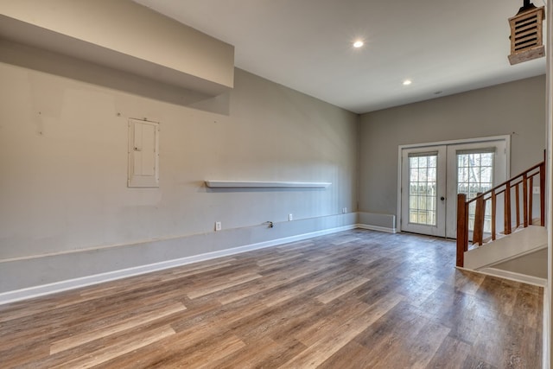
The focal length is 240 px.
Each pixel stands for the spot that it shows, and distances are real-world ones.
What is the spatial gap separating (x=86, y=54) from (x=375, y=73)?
13.3 feet

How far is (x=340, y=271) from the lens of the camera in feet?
10.6

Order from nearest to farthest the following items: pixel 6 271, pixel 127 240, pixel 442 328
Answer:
pixel 442 328 < pixel 6 271 < pixel 127 240

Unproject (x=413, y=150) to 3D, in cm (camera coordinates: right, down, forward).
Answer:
(320, -79, 572)

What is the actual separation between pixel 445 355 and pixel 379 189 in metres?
4.97

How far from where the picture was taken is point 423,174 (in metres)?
5.59

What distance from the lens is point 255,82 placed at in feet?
14.1

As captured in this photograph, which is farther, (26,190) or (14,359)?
(26,190)

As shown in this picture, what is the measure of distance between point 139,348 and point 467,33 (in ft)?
15.3

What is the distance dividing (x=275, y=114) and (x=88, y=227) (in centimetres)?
335

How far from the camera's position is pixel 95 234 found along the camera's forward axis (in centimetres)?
283

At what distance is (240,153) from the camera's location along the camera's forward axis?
4133 millimetres

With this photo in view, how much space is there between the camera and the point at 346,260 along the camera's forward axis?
3.71 meters

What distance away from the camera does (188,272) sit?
316 centimetres

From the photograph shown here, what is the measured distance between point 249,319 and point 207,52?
3105 millimetres

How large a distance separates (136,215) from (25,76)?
5.83ft

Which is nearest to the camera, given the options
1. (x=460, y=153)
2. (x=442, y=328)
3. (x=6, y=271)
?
(x=442, y=328)

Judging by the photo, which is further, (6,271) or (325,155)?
(325,155)

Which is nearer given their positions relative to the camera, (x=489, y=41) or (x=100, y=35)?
(x=100, y=35)

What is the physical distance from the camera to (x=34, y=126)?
2510 mm

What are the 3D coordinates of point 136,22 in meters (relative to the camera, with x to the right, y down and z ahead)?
(-1.49, -1.72, 2.60)

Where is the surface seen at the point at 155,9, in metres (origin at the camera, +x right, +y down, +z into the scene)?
(-1.34, -1.92, 2.70)

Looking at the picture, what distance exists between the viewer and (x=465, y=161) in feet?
16.3
